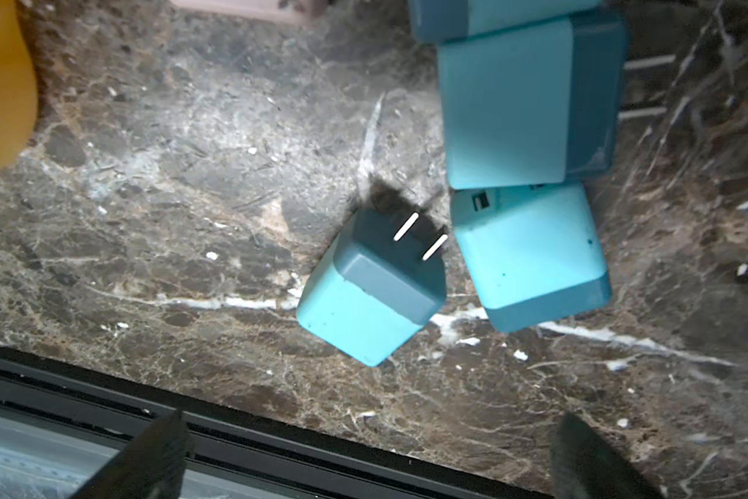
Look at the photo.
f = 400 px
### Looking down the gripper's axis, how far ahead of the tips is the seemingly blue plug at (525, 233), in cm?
4.4

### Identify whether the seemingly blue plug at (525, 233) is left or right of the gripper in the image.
right

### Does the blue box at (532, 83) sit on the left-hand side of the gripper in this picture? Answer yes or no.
No.

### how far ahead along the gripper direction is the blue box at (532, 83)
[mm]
41

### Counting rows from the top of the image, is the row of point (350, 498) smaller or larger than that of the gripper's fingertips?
Larger.

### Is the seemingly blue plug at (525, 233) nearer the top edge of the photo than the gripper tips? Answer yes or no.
Yes.

